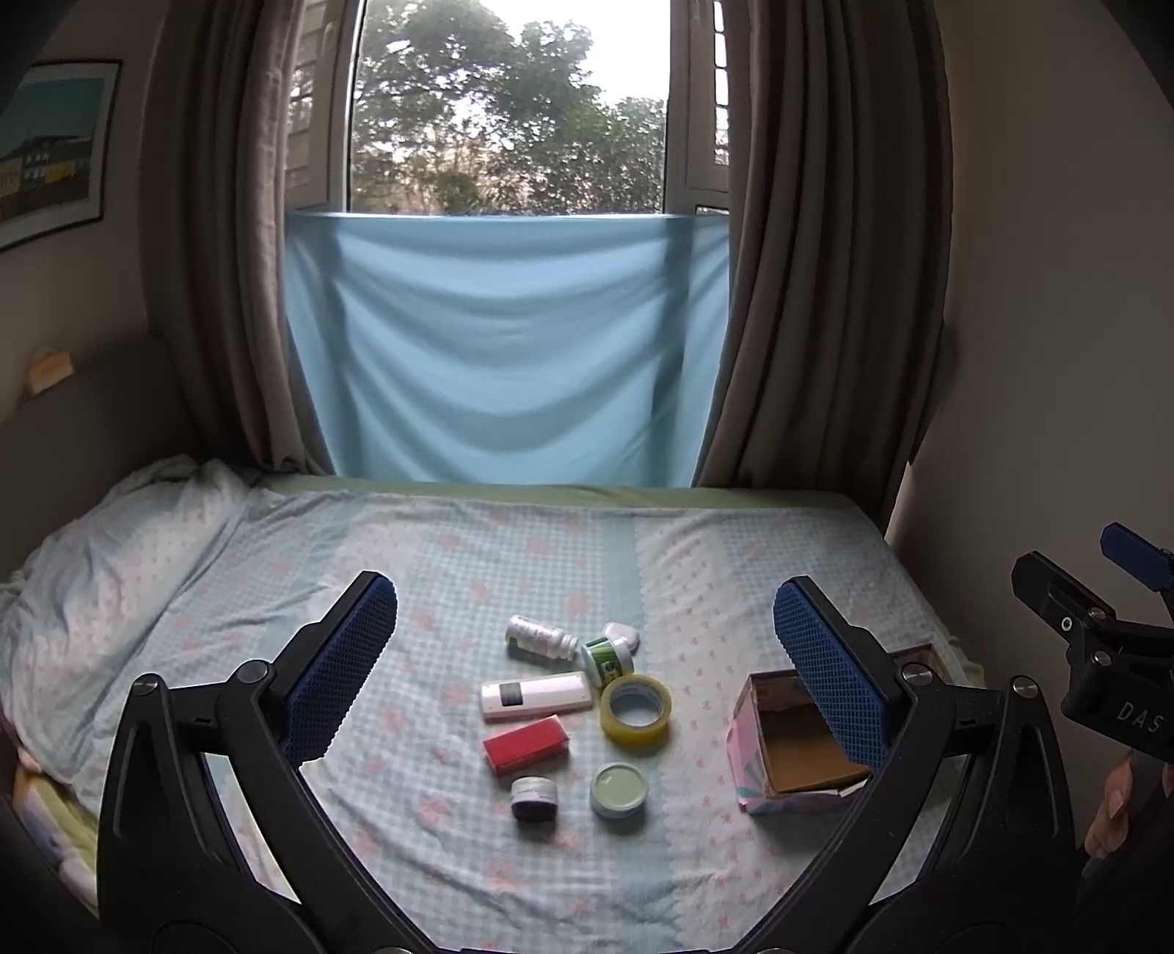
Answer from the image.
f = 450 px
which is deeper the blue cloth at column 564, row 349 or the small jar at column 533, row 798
blue cloth
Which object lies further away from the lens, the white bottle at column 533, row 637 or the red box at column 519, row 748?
white bottle
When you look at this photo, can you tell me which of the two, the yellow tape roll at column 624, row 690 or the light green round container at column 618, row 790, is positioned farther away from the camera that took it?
yellow tape roll
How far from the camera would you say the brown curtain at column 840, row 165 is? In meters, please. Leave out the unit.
0.699
